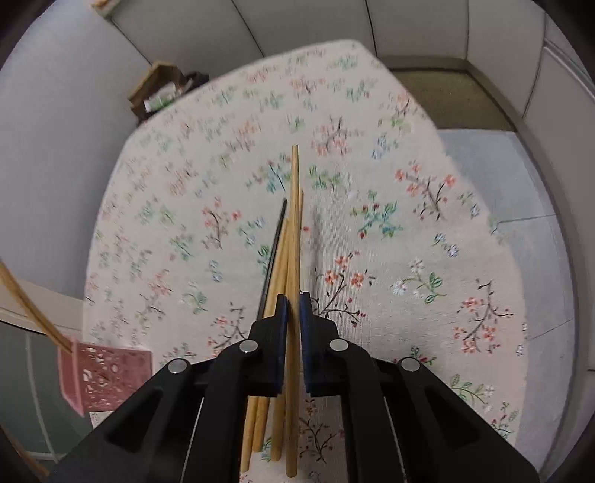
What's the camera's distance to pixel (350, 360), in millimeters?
About 69 mm.

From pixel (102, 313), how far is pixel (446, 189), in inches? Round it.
About 18 in.

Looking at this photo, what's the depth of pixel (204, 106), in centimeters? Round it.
About 33 cm.

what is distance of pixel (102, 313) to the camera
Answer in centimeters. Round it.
About 26 cm.

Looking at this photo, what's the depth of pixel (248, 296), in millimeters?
About 189 mm.

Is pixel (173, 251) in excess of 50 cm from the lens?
No.

